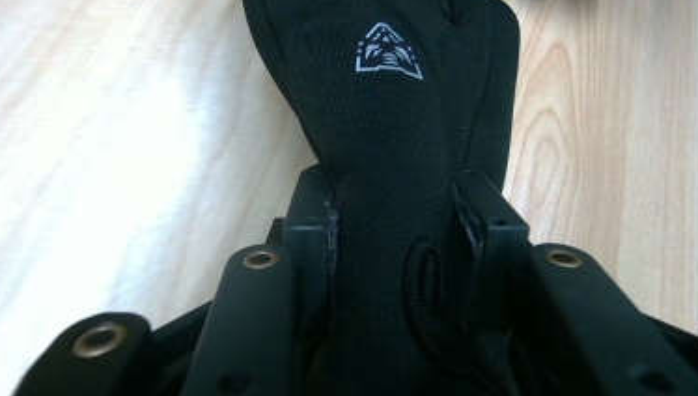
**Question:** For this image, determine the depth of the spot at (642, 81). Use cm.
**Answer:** 18.1

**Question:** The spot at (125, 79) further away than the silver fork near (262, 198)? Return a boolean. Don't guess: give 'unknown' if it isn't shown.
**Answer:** unknown

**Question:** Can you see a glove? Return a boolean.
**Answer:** True

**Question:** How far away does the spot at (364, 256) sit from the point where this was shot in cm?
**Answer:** 8.6

